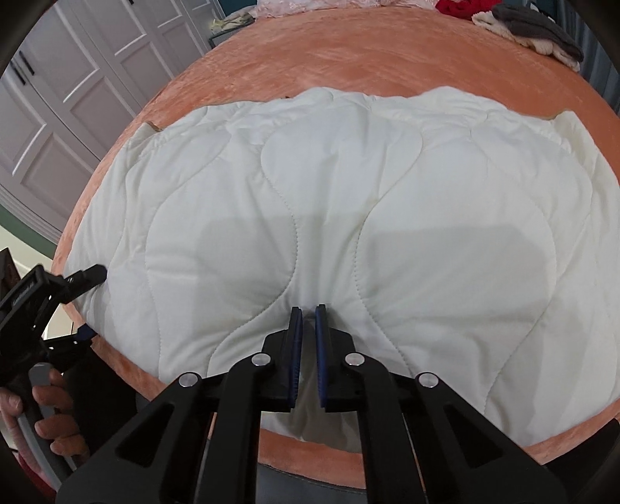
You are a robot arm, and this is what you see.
what depth is the fuzzy orange cover at <348, 58> at
Use millimetres. Roughly is fine. Not visible? Then just say "none".
310
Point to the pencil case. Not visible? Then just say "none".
none
distance camera the white quilt at <329, 216>
Use millimetres. Roughly is fine. Not visible? Then just say "none".
123
Is pixel <445, 122> more distant from the camera than 55 millimetres?
yes
